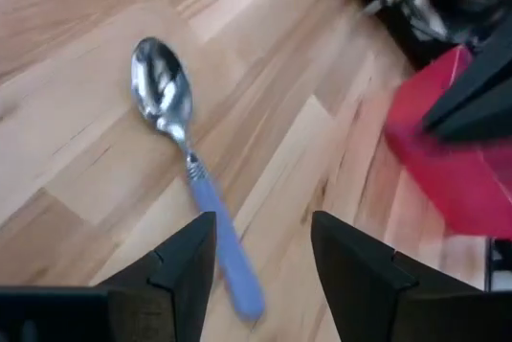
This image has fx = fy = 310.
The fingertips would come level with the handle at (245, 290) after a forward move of 4.8 cm.
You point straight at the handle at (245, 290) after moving 0.7 cm to the left and 7.0 cm down.
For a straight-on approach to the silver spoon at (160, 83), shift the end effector 5.4 cm to the left and 4.3 cm up.
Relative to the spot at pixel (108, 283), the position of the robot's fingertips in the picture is higher.
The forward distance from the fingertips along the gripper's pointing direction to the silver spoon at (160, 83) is 8.0 cm.
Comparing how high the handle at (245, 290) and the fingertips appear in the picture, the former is lower.
